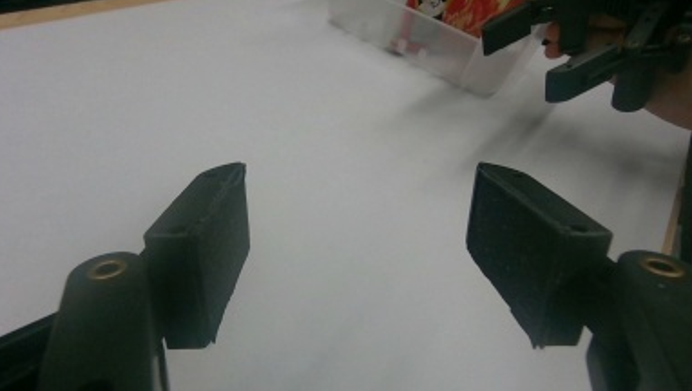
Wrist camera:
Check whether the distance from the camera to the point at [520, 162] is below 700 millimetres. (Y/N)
Y

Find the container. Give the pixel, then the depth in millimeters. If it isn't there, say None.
[422, 40], 401 millimetres

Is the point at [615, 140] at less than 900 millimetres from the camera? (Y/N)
Y

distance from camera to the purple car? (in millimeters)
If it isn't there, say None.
None

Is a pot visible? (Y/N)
N

